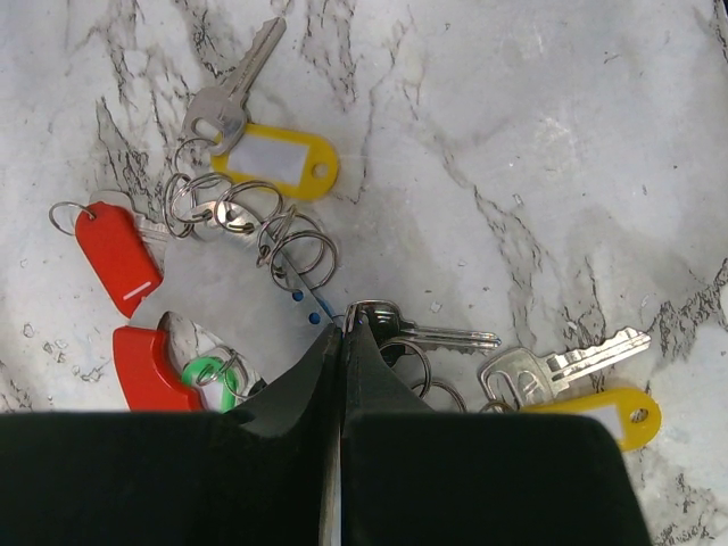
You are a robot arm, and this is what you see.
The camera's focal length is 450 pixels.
the spot at pixel x=279, y=55 distance from viewpoint - 15.6 cm
the spot at pixel x=493, y=303 camera range - 14.7 cm
the spot at pixel x=524, y=403 camera range - 14.4 cm
